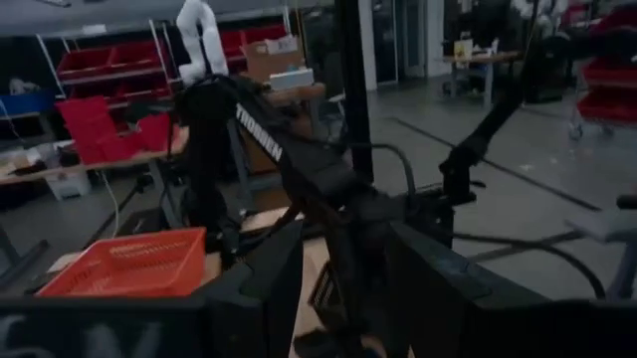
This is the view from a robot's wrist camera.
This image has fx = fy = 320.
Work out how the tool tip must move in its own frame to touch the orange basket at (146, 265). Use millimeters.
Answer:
left by 244 millimeters, down by 195 millimeters, forward by 267 millimeters
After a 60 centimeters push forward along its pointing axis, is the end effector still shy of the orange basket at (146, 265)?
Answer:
no
